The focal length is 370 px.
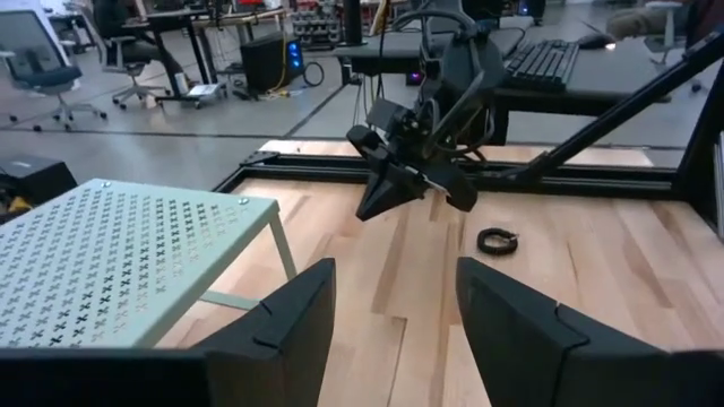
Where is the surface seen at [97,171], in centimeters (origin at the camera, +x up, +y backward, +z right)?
(29.3, -299.5, -221.0)

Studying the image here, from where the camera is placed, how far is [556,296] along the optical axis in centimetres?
39.9

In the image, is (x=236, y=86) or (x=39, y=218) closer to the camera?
(x=39, y=218)

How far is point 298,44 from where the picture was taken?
15.760 ft

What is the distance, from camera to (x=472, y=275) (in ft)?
0.307

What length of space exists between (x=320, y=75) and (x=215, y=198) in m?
5.045

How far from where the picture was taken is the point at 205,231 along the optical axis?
0.294m

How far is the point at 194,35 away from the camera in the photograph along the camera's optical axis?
14.417 feet

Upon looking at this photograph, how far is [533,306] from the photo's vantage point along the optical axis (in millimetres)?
74

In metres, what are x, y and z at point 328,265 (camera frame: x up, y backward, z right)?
(-0.016, -0.099, -0.010)

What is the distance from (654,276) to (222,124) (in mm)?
3855

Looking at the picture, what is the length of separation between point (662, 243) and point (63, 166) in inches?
138.19

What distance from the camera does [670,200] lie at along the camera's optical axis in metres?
0.533

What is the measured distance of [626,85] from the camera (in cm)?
80.7

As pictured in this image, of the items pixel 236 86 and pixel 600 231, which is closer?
pixel 600 231

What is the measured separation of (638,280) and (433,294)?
231mm
